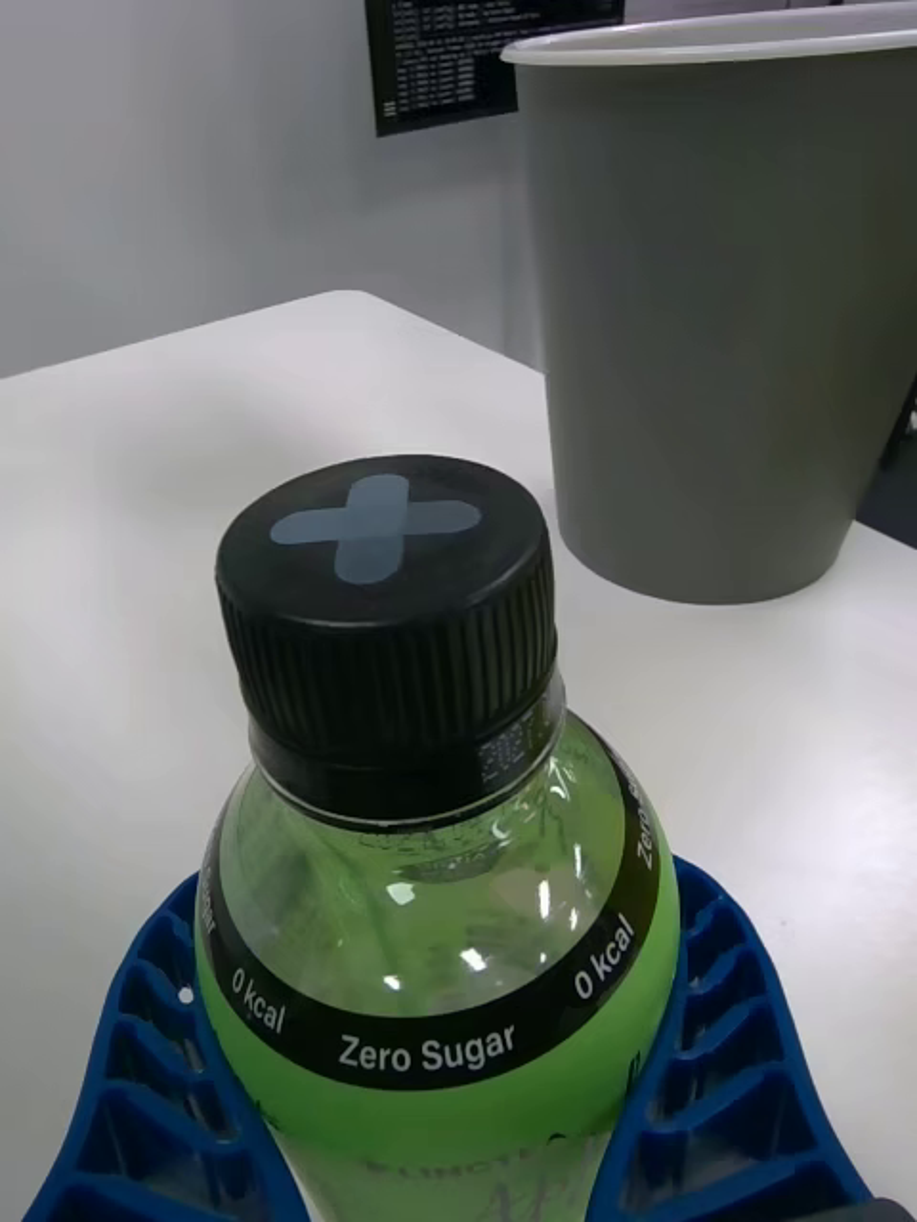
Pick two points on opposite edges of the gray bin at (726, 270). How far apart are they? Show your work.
Real size ~ 28.8 cm
Edge pixels: (710, 20), (765, 596)
Size in the image = sqrt((765 - 710)**2 + (596 - 20)**2) = 579 px
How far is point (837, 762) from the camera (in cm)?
30.0
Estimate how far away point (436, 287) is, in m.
1.867
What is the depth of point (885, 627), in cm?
35.8
